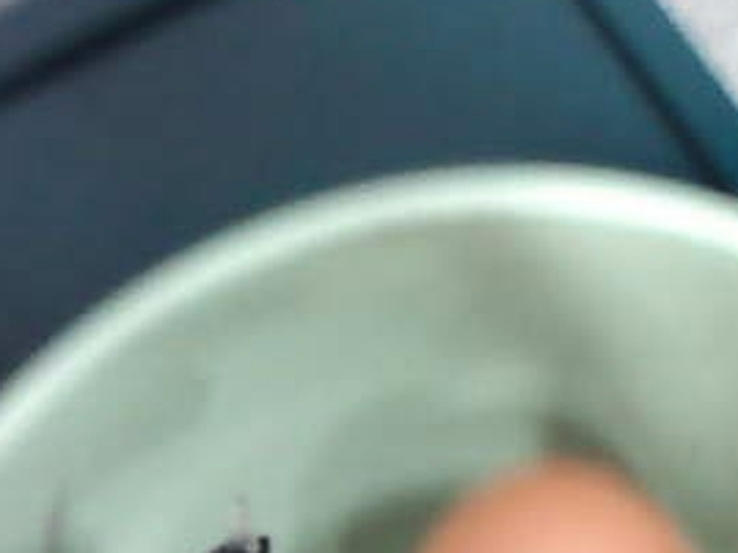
Input: Guess how far the spot at [166, 337] is from the lens. A rough figure will do.
Output: 14 cm.
Input: Guess how far the spot at [439, 502] is from the lens. A rough figure will do.
Output: 18 cm.
Input: Guess how far the spot at [508, 419] is from the lens. A rough figure will do.
Output: 17 cm.
Input: Guess how far the spot at [86, 17] is from the lens. A rough figure will do.
Output: 21 cm.
Input: Guess how far the spot at [546, 149] is from the lens. A rough figure will do.
Output: 20 cm.
